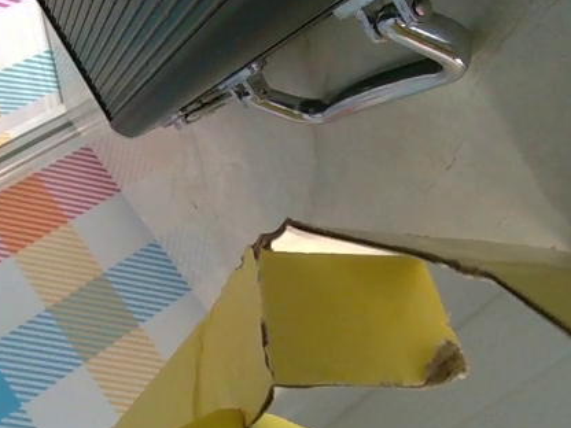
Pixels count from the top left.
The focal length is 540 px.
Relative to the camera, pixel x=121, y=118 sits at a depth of two hundred sixty-nine millimetres.
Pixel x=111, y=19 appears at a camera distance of two hundred sixteen millimetres.
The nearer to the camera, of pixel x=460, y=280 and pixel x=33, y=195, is pixel x=460, y=280.
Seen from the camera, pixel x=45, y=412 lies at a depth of six hundred thirty-two millimetres.
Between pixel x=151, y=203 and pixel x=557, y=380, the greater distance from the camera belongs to pixel x=151, y=203.
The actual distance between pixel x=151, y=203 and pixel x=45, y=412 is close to two hundred ninety-eight millimetres.
